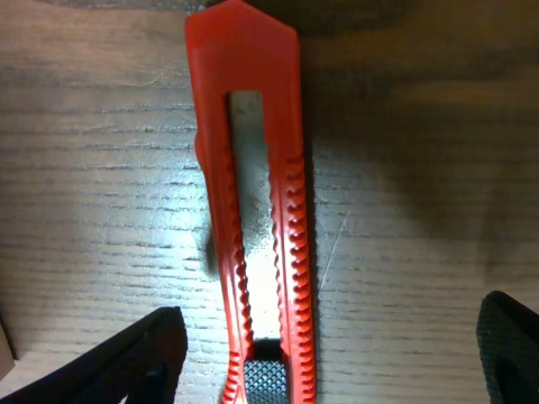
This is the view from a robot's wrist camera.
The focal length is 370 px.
**fingers to the red utility knife how far
Measure in mm.**
71

